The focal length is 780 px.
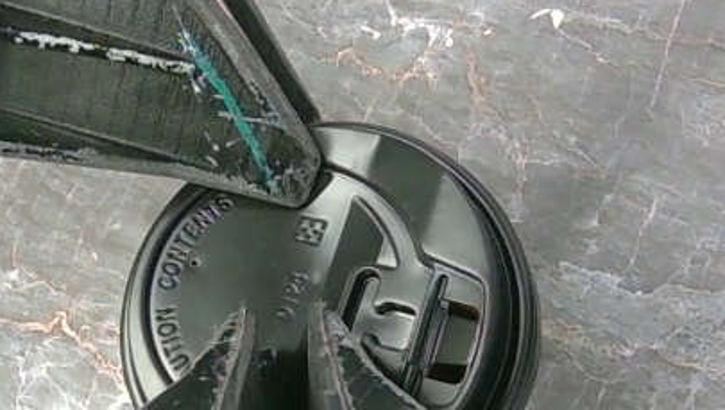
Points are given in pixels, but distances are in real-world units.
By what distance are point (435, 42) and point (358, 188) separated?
17.1 centimetres

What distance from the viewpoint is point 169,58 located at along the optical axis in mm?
150

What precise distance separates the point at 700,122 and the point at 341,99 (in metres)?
0.134

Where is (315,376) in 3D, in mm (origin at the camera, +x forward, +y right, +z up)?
(121, -8, -27)

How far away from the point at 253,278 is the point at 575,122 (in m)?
0.173

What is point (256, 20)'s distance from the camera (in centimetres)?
17.6

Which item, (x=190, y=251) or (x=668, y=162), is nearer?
(x=190, y=251)

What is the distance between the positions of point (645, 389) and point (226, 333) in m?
0.167

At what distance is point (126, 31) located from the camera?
14.7 cm

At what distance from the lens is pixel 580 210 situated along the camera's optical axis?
28.0 cm

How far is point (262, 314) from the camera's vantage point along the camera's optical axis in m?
0.158

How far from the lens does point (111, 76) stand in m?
0.151

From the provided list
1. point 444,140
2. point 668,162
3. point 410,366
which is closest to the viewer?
point 410,366

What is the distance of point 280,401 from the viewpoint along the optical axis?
14.6cm

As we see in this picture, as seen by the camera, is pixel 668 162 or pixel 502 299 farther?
pixel 668 162

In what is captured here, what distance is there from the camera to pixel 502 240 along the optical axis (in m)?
0.162

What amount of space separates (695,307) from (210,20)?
18.7 centimetres

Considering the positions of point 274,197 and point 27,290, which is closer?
point 274,197

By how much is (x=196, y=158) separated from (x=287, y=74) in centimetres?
3.5

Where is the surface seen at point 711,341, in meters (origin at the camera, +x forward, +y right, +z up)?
(0.251, 0.109, -0.043)

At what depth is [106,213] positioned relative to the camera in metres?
0.323

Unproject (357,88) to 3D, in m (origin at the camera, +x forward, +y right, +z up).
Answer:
(0.323, -0.003, 0.048)

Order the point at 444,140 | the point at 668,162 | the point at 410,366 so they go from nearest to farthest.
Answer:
the point at 410,366 < the point at 668,162 < the point at 444,140
